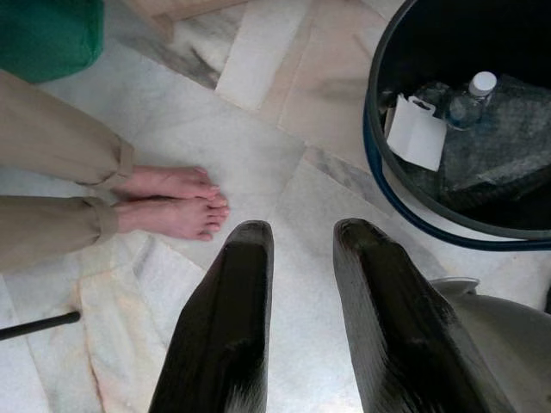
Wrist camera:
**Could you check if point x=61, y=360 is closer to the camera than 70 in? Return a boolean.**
true

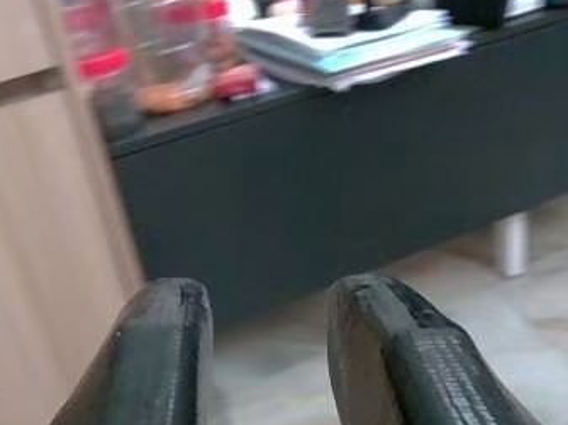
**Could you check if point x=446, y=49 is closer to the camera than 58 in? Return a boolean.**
true

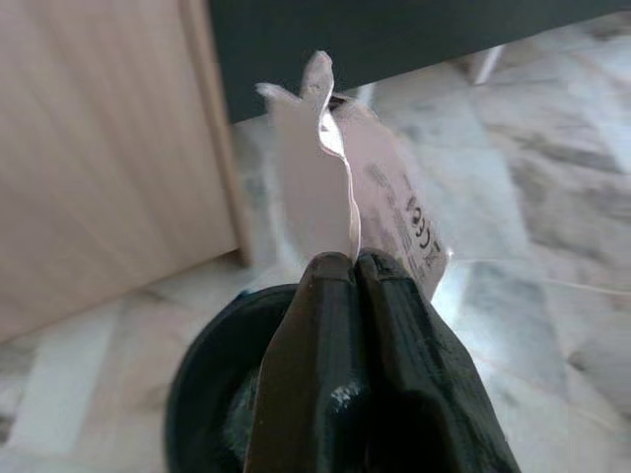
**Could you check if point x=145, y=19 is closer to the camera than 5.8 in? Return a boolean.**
false

